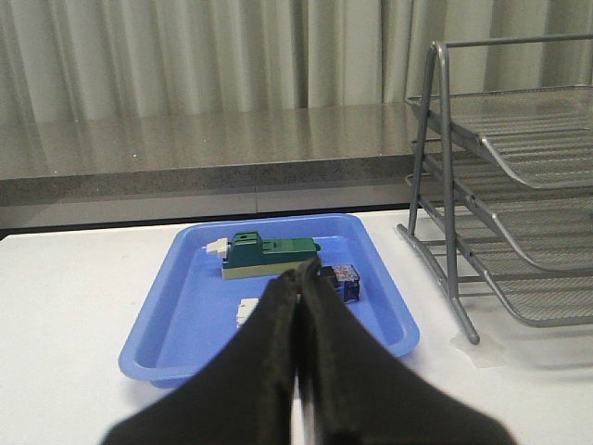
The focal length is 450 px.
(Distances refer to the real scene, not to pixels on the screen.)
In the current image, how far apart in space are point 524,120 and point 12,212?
78.9 cm

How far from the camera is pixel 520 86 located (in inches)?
49.91

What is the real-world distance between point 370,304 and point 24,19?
115.9 cm

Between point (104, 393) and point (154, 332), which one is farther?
point (154, 332)

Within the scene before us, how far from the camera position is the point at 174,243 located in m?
0.614

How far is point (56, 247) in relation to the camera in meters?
0.692

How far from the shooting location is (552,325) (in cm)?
37.4

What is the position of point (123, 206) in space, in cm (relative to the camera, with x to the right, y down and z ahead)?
(-28.6, 0.7, 75.2)

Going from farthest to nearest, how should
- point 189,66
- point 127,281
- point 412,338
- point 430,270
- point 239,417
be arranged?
point 189,66, point 127,281, point 430,270, point 412,338, point 239,417

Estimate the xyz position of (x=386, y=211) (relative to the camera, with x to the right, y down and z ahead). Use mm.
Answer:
(149, 16, 753)

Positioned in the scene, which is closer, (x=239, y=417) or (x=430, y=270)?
(x=239, y=417)

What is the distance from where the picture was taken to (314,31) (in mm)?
1201

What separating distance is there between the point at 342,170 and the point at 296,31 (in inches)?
24.65

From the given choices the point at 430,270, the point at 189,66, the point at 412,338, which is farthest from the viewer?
the point at 189,66

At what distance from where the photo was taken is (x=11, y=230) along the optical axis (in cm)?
76.2

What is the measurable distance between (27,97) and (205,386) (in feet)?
4.583

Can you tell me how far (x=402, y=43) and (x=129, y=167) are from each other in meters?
0.809

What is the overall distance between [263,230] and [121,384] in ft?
0.990

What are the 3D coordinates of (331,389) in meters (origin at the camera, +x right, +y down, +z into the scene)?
(0.005, 0.028, 0.067)

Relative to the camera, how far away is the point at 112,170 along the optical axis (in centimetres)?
74.3

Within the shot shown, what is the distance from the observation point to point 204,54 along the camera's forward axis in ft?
4.065

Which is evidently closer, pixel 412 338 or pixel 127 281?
pixel 412 338

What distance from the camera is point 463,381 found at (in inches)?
15.10
